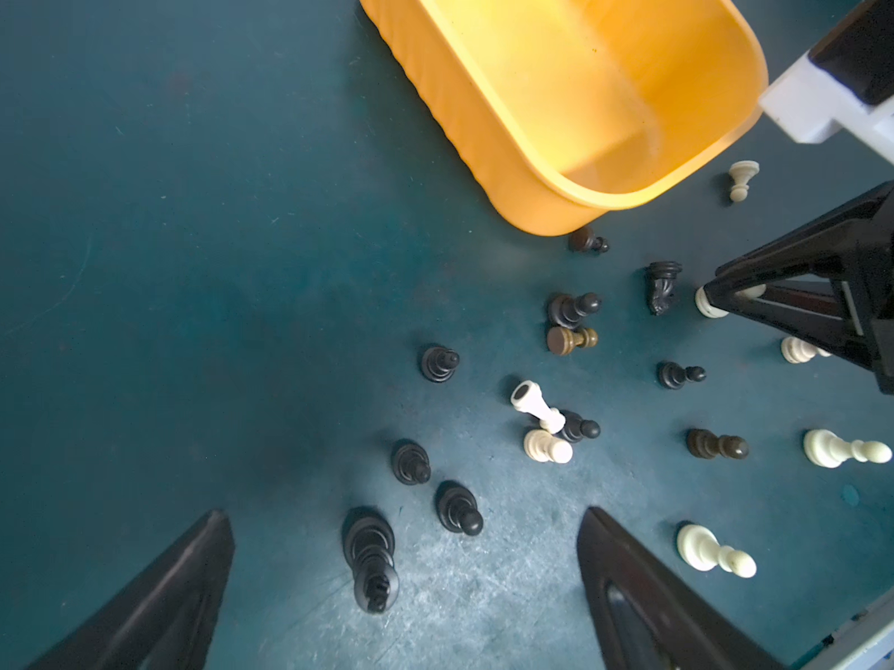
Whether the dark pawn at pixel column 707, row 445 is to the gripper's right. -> Yes.
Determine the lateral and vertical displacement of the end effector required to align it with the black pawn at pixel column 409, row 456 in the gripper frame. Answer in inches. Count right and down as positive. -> (0.1, 2.0)
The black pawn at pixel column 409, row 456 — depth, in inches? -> 7.4
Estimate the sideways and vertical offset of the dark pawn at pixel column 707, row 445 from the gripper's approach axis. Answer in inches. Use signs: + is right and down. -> (6.8, 2.6)
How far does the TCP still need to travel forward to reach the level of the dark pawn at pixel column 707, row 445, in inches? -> 3.9
